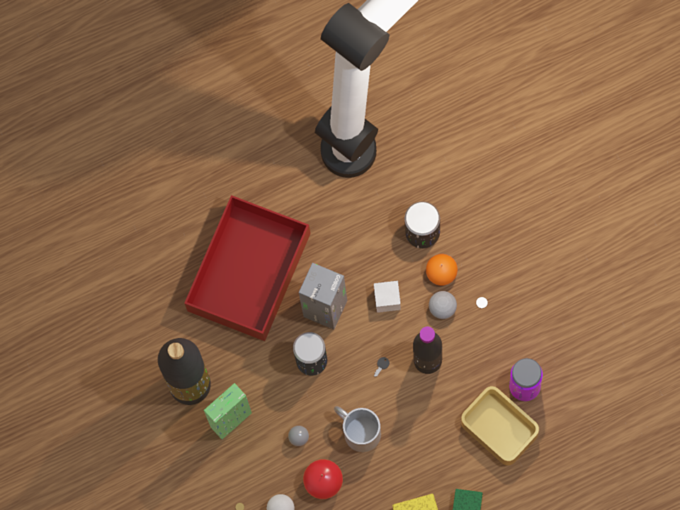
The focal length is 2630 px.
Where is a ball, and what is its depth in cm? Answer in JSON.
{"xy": [443, 304], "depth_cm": 548.9}
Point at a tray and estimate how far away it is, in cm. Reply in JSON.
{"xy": [499, 426], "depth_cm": 547.2}
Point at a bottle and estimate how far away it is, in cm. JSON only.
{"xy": [427, 350], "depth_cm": 535.3}
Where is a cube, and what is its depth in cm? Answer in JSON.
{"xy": [387, 296], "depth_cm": 550.7}
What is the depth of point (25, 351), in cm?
555.5
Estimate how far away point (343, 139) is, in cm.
546.6
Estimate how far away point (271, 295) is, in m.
5.565
